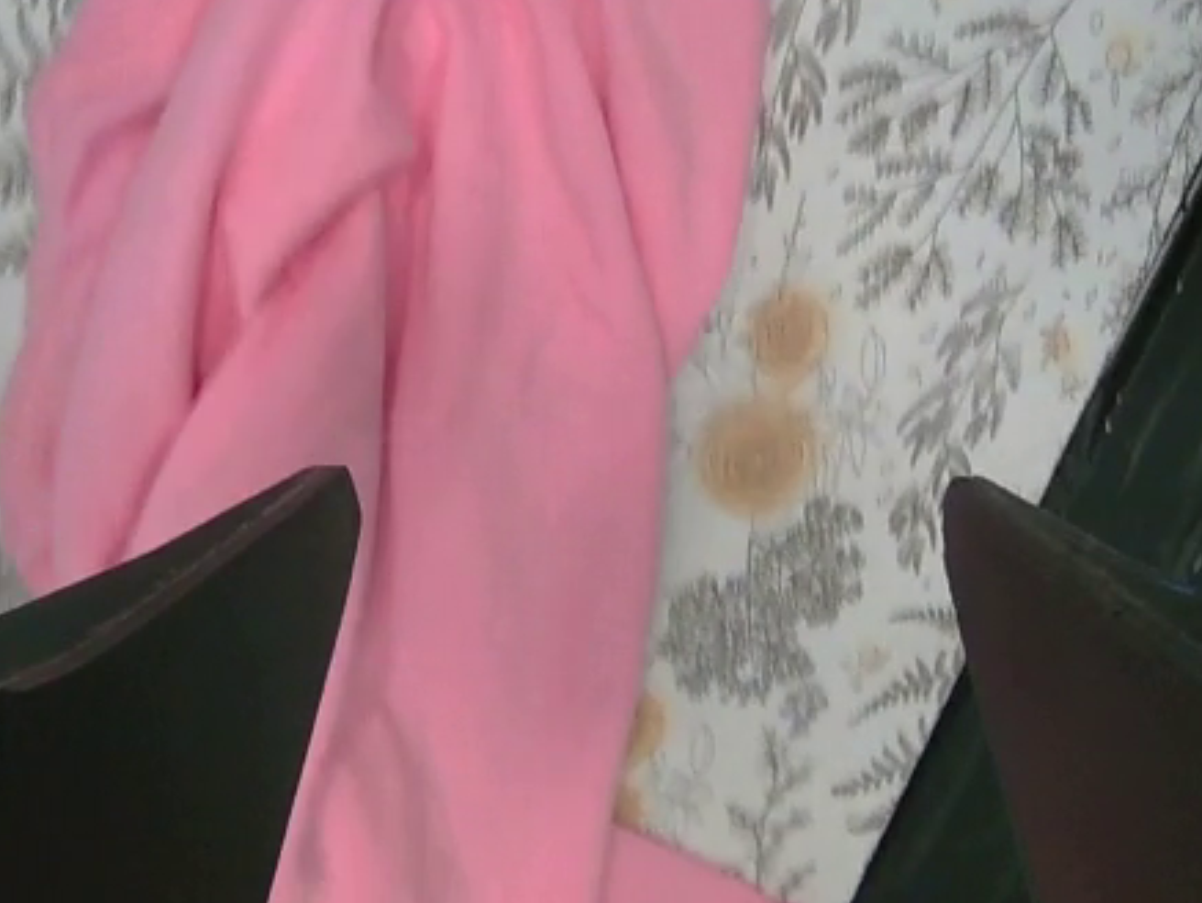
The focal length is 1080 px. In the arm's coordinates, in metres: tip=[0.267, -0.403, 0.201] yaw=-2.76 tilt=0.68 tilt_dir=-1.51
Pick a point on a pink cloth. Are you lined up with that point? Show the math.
Pink cloth: pixel (391, 155)
Spot straight below the gripper: (511, 297)
Gap right in the image ≈ -0.031 m
Gap up in the image ≈ 0.039 m
Image right, in the arm's axes = (cos(yaw), sin(yaw)) = (cos(-2.76), sin(-2.76)) = (-0.928, -0.372)
Image up, in the arm's axes = (-sin(yaw), cos(yaw)) = (0.372, -0.928)
Move = gap right × image right + gap up × image up = -0.031 × (-0.928, -0.372) + 0.039 × (0.372, -0.928) = (0.043, -0.025) m
Target = tip + move = (0.267, -0.403) + (0.043, -0.025) = (0.310, -0.428) m
Distance to move = √(0.043² + (-0.025)²) = 0.050 m
Lined up (within 0.02 m)? 0.050 ≥ 0.02, so no
